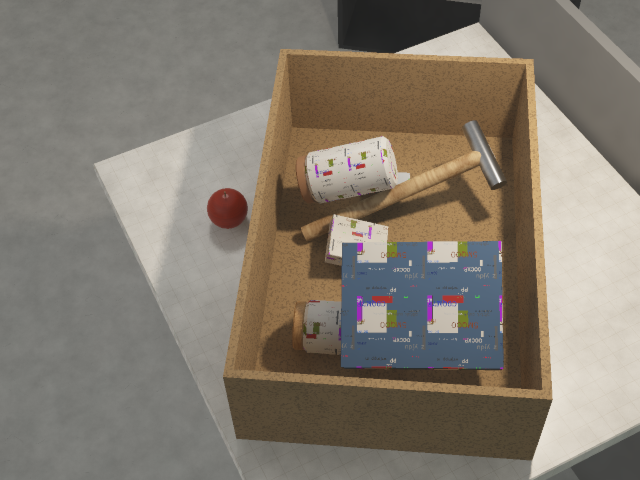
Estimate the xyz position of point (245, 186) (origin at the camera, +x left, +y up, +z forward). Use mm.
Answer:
(123, 88, 1610)

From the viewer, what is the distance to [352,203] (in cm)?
157.7

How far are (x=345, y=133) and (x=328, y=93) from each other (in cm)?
9.0

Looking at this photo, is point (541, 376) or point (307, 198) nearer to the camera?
point (541, 376)

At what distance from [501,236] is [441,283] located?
0.911ft

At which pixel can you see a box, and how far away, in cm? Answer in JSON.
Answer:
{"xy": [422, 305], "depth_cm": 128.6}

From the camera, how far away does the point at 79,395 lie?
2.416 m

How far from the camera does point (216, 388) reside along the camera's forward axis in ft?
4.532

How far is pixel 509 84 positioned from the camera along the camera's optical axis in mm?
1560

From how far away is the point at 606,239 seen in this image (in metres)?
1.522

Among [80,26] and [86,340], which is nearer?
[86,340]

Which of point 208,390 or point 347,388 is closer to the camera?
point 347,388

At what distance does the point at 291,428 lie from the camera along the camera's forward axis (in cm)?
129.2

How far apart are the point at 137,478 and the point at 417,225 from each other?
3.608 ft

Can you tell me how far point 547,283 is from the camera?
1.474m

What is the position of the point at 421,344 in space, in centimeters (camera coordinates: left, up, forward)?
(-13.3, -13.7, 127.8)

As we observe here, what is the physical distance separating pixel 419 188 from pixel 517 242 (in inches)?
6.80

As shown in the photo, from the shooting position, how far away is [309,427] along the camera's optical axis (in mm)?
1285

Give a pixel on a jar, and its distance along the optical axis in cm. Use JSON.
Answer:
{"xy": [347, 171], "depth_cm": 145.1}
